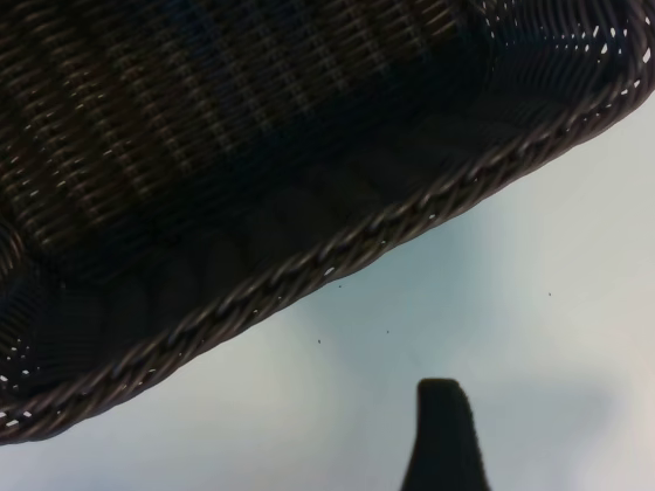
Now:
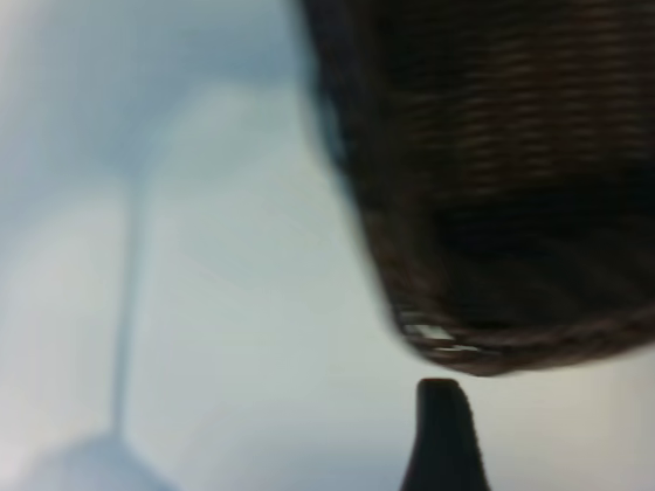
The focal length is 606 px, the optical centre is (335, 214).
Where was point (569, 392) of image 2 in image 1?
[251, 367]
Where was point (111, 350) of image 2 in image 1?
out of view
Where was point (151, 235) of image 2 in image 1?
out of view
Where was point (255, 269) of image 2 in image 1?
out of view
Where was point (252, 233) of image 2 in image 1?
out of view
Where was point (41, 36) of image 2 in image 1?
out of view
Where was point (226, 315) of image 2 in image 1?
out of view
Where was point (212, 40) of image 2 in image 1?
out of view
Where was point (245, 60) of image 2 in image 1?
out of view
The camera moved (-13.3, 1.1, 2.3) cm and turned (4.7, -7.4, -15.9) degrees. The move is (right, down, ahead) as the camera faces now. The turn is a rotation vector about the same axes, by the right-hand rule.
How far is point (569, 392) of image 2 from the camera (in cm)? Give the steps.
Same point in image 1: (251, 367)
Lens distortion: small
With the camera's turn undone = (251, 367) rotated by (-4.7, 7.4, 15.9) degrees = (282, 399)
Disparity in x = 282 - 569 = -287 px
Pixels from centre = 282 - 335 = -53 px
Depth = (focal length * move right - pixels from centre * move ahead) / disparity = (606 * (-13.3) - (-53) * 2.3) / (-287) = (-8059.8 - (-121.9)) / (-287) = -7937.9 / (-287) = 27.7 cm
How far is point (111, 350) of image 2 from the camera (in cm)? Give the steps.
Same point in image 1: out of view, so can't triangulate
Depth by eye ~ 28.5 cm
